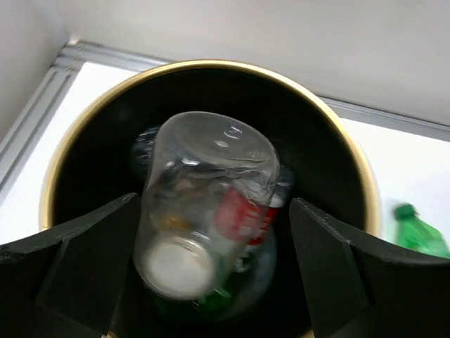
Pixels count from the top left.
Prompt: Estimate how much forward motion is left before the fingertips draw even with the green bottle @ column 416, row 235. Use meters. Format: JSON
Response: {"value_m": 0.110}

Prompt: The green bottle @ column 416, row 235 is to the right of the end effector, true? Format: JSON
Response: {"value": true}

